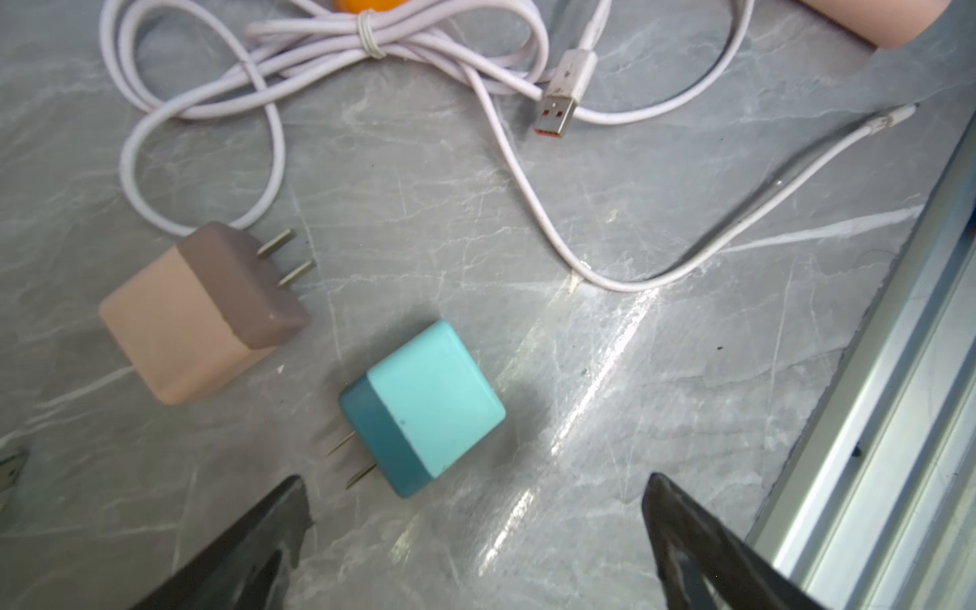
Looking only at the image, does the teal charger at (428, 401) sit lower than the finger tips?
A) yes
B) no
B
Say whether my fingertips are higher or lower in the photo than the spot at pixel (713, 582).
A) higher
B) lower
A
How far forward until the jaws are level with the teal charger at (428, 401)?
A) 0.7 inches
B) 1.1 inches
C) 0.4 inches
B
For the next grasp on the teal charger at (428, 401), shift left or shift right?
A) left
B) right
A
